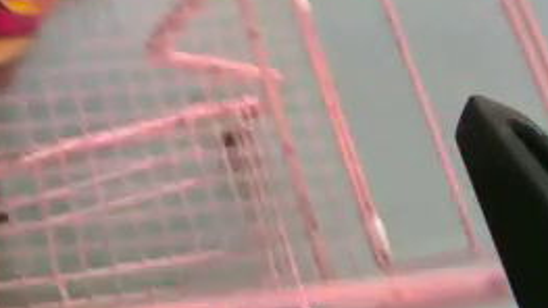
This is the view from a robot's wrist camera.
**Please give distance of point (x=384, y=142) from point (x=46, y=165). Report lengths in centimetres. Digits only.**
66.2

**Point (x=384, y=142) and point (x=271, y=252): which of them is farther from the lens?**
point (x=384, y=142)

**I need to know: is point (x=386, y=84) over 100 centimetres from the camera?**
Yes.

**If you measured from the camera, would point (x=46, y=165) or point (x=294, y=71) be closer?**
point (x=46, y=165)

**Quick check: how far is point (x=146, y=165) from point (x=219, y=155), in centimetres? Digits only.**
13.5

**Please estimate how far point (x=386, y=84) lies from point (x=294, y=71). Report lengths in centimetres. Digits only.**
20.9

